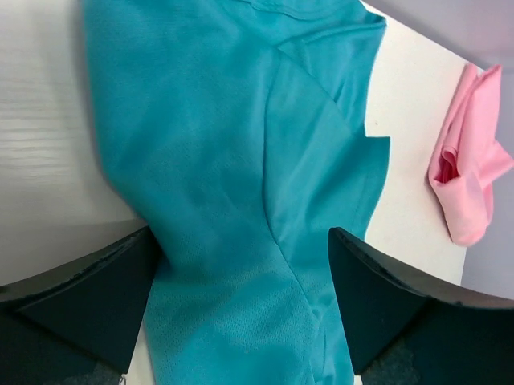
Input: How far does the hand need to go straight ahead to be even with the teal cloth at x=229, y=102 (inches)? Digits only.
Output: 2.2
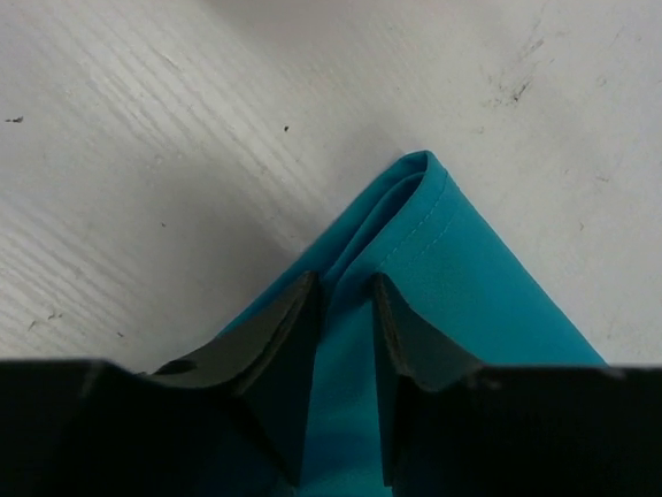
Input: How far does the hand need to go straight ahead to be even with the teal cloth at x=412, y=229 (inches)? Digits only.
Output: 0.8
